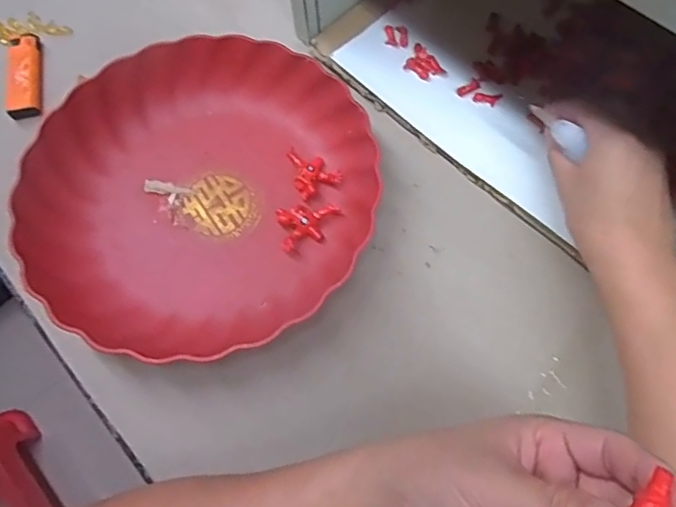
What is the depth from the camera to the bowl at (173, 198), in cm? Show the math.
Edge pixels: (11, 196), (381, 196)
True size across the view ≈ 27.6 cm
Size in the image = 381 - 11 = 370 px
Focal length ≈ 550 px
Distance = focal length × true size / size in the image = 550 × 27.6 / 370 = 41.0 cm
